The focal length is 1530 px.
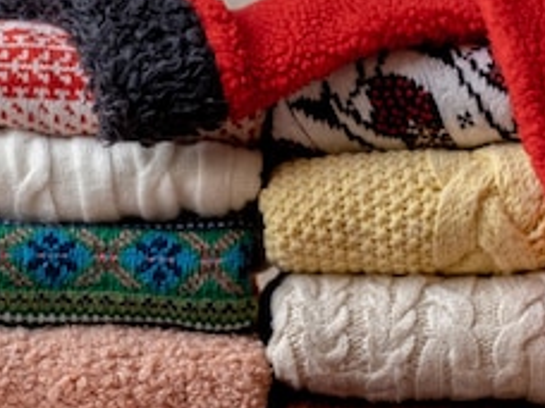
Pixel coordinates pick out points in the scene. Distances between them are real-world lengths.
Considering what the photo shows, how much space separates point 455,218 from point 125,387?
0.20m

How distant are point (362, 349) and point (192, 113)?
16 centimetres

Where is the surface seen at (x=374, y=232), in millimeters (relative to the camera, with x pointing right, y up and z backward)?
(55, -16, -831)

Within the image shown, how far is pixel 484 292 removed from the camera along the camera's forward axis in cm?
85

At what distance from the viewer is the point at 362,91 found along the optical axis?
86 cm

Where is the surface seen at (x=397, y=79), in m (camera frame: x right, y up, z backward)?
(0.07, 0.07, -0.86)

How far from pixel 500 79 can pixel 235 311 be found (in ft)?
0.64

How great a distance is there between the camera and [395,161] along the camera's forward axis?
0.85 metres

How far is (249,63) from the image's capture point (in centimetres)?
82

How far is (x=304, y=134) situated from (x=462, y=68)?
0.31 feet

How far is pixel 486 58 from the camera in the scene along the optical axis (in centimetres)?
86

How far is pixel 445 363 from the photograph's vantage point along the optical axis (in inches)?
32.8

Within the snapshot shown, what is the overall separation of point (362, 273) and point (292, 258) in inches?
1.6

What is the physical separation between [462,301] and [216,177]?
0.50 ft

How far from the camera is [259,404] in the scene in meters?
0.84

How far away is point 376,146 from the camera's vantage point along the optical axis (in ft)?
2.83

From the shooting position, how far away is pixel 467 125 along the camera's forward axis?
854mm

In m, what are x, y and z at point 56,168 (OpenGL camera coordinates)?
(-0.12, 0.02, -0.86)
